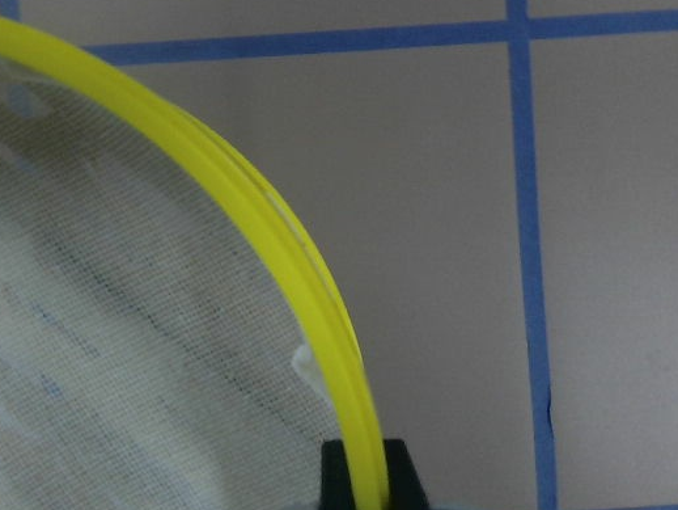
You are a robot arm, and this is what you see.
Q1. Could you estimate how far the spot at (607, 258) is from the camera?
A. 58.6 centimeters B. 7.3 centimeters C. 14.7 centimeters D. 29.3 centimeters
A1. D

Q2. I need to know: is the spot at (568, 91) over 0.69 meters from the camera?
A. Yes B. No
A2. B

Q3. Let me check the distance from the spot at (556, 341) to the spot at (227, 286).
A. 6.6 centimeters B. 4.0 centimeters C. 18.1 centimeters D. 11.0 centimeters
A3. C

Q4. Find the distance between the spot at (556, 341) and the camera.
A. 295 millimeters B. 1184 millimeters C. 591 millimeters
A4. A

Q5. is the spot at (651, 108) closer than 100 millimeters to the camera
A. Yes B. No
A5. B

